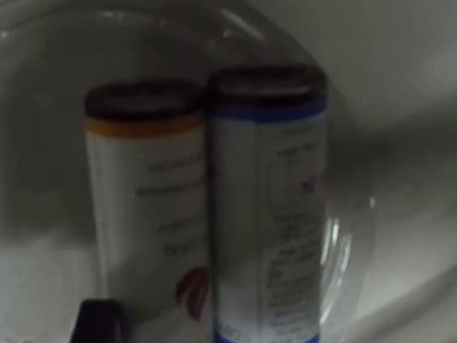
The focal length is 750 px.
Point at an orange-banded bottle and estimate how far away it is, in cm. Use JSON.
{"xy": [147, 126], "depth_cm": 13.7}
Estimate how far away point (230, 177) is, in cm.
14.6
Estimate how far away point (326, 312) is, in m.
0.19
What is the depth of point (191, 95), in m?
0.14
